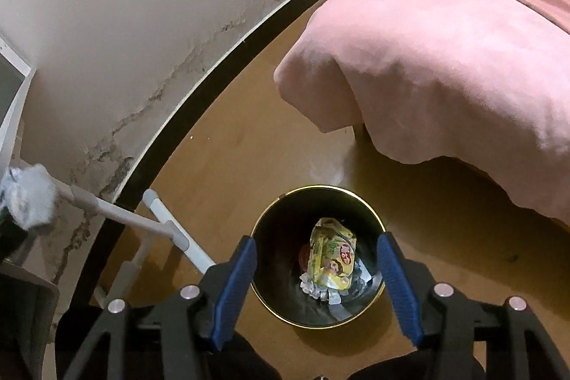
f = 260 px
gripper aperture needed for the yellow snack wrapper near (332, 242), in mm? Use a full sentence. The breadth of the yellow snack wrapper near (332, 242) is about 93 millimetres.
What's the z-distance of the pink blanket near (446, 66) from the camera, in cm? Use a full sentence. In camera coordinates, the pink blanket near (446, 66) has a depth of 27.4 centimetres.
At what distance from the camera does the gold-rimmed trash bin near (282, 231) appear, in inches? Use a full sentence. Looking through the camera, the gold-rimmed trash bin near (282, 231) is about 20.7 inches away.
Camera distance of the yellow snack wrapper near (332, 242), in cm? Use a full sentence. The yellow snack wrapper near (332, 242) is at a depth of 53.7 centimetres.
